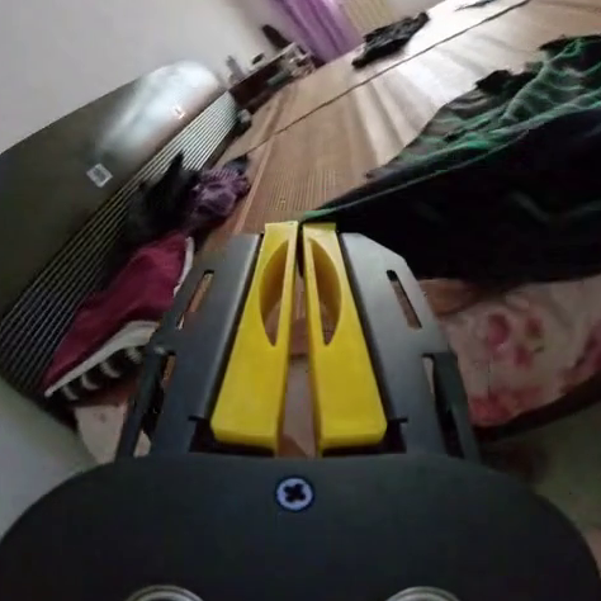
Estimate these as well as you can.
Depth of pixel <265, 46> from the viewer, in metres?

4.454 m

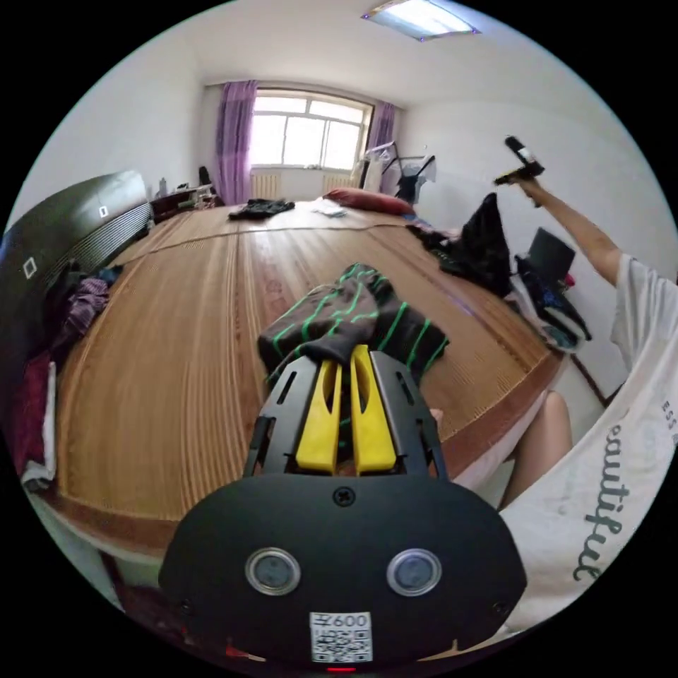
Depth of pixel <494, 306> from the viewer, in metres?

0.753 m

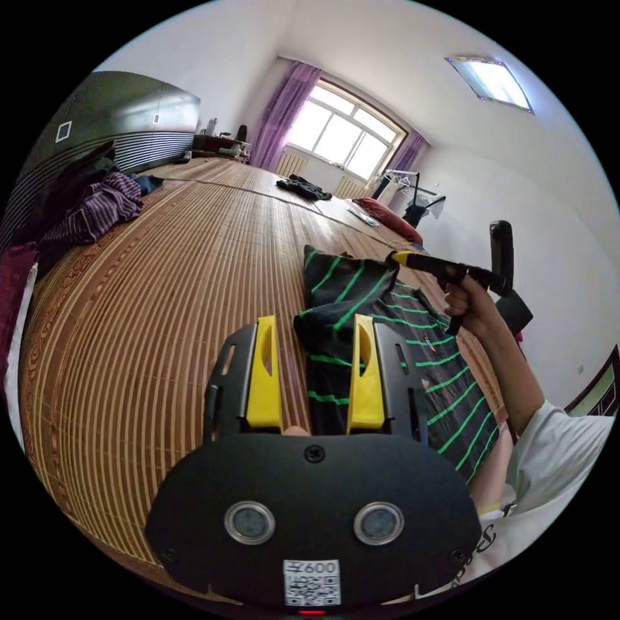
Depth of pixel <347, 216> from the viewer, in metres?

1.331 m

